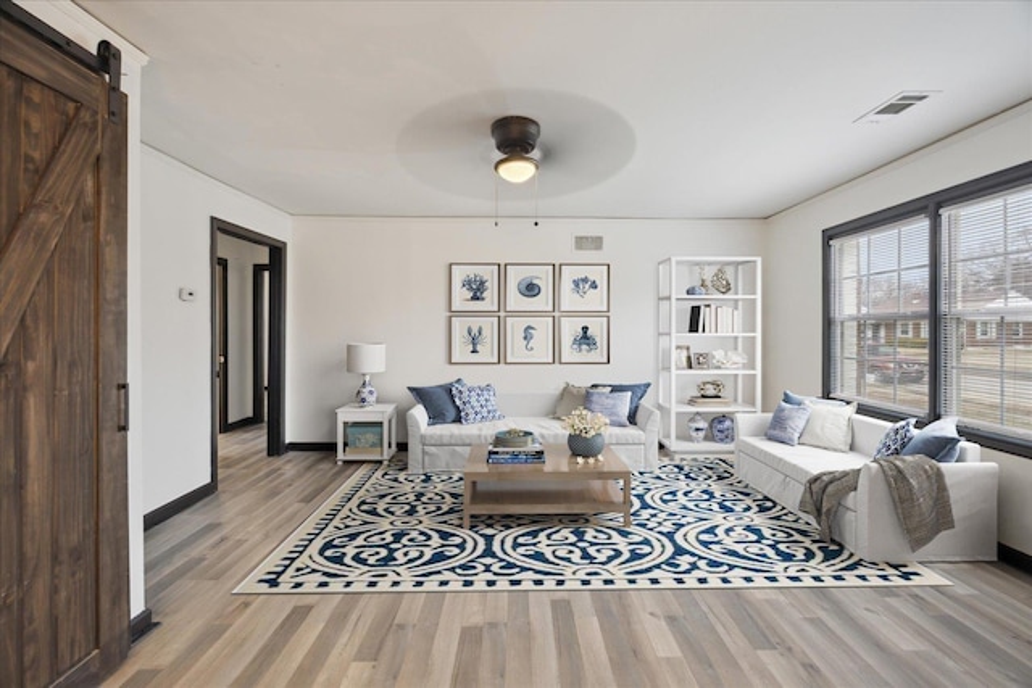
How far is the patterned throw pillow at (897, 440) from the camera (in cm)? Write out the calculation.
Endpoints: (913, 418), (879, 458)
Real size ~ 35.3 cm
Apparent size = sqrt((913 - 879)**2 + (458 - 418)**2) = 52 px
Focal length ~ 520 px
Distance = focal length * real size / apparent size = 520 * 35.3 / 52 = 353.0 cm
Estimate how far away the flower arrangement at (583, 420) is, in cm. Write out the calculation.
Endpoints: (562, 418), (608, 426)
Real size ~ 35.0 cm
Apparent size = sqrt((608 - 562)**2 + (426 - 418)**2) = 47 px
Distance = focal length * real size / apparent size = 520 * 35.0 / 47 = 387.2 cm
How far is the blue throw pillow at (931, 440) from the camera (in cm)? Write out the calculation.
Endpoints: (902, 450), (959, 450)
Real size ~ 35.3 cm
Apparent size = 959 - 902 = 57 px
Distance = focal length * real size / apparent size = 520 * 35.3 / 57 = 322.0 cm
